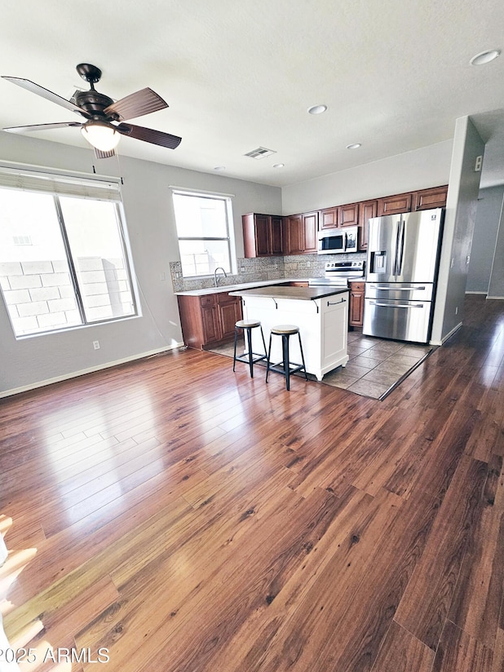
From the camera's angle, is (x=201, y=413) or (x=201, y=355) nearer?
(x=201, y=413)

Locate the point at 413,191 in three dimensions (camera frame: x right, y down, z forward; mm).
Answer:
(2506, -2247, 4440)

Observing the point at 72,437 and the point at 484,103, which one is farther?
the point at 484,103

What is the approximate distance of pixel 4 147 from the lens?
3.11 metres

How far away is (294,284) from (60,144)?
4089mm

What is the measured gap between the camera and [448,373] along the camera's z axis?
313 cm

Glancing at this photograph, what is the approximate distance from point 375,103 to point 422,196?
1.84 m

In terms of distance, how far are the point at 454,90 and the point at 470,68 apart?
1.18ft

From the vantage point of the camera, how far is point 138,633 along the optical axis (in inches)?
43.0

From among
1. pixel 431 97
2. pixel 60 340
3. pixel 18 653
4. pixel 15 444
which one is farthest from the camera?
pixel 60 340

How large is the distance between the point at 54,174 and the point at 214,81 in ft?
7.59

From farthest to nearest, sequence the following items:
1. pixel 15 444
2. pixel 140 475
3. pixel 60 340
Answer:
pixel 60 340 > pixel 15 444 > pixel 140 475

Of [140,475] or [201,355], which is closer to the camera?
[140,475]

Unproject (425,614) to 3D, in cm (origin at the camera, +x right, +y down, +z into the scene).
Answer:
(67, 108, 108)

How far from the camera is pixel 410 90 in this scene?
2.73m

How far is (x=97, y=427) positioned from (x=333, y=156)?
193 inches

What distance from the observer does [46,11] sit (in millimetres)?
1692

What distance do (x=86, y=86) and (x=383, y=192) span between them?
4.41 m

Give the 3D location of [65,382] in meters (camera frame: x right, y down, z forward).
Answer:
(-2.41, 0.61, 3.68)

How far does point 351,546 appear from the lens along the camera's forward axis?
1360 mm

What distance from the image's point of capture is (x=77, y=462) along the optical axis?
84.6 inches

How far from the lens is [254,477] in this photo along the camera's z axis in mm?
1847

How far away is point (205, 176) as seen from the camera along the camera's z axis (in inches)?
194
